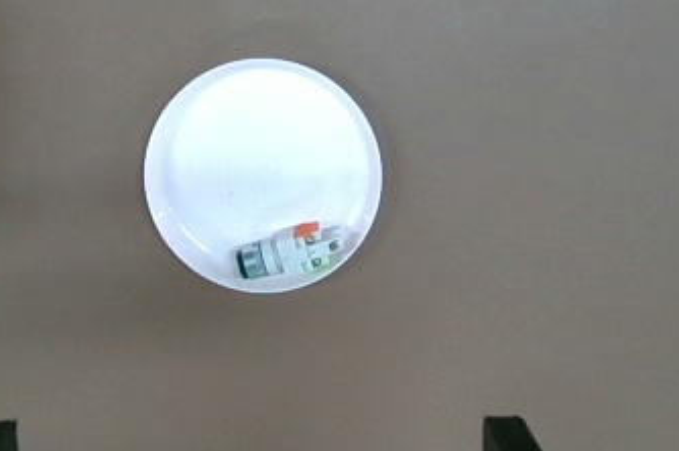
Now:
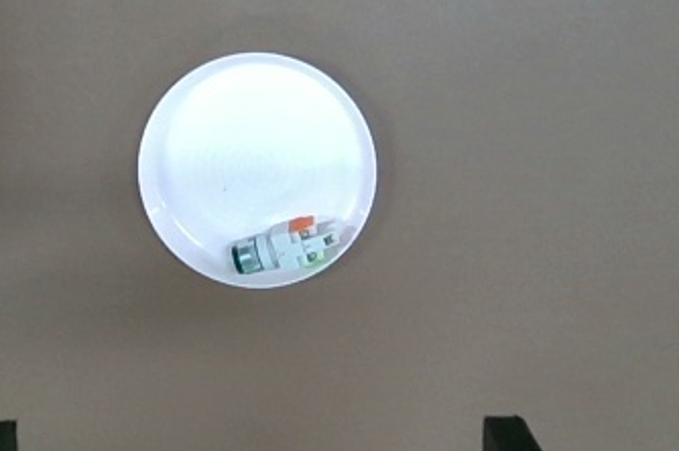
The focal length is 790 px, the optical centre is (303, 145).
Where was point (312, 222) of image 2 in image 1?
[316, 228]
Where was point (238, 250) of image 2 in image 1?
[243, 255]
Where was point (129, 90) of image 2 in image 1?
[136, 94]
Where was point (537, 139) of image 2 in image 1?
[542, 147]
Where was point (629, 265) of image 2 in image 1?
[632, 274]
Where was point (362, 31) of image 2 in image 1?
[369, 38]
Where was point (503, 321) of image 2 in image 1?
[506, 329]
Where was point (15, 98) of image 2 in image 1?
[22, 101]
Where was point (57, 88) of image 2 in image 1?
[65, 91]
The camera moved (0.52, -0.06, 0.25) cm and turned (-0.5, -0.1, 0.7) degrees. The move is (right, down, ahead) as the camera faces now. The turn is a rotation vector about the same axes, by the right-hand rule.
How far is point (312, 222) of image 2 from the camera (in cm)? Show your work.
Same point in image 1: (316, 228)
Lens distortion: small
Without the rotation = (316, 228) rotated by (0.5, 0.1, -0.7) degrees = (318, 221)
Shift in x = 318 - 312 = 6 px, too small to triangulate
Depth: about 62.0 cm
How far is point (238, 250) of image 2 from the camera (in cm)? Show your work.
Same point in image 1: (243, 255)
Lens distortion: small
Without the rotation = (243, 255) rotated by (0.5, 0.1, -0.7) degrees = (246, 249)
Shift in x = 246 - 238 = 8 px, too small to triangulate
Depth: about 61.2 cm
